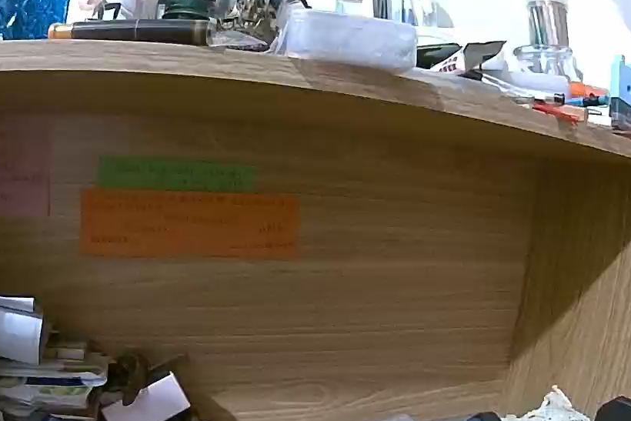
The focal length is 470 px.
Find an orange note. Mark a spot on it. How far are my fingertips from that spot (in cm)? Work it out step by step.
Where the fingertips would meet: at (262, 404), depth: about 13.1 cm
Orange note: at (120, 225), depth: about 41.8 cm
Ahead = object depth - fingertip depth = 41.8 - 13.1 = 28.7 cm
Right of the fingertips: about -13.1 cm
Down from the fingertips: about -8.7 cm
Straight-line distance = sqrt(ahead^2 + right^2 + down^2) = sqrt(28.7^2 + (-13.1)^2 + (-8.7)^2) = 32.7 cm
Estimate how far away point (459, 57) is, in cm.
22.5
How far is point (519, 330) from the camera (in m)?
0.556
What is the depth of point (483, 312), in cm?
54.9
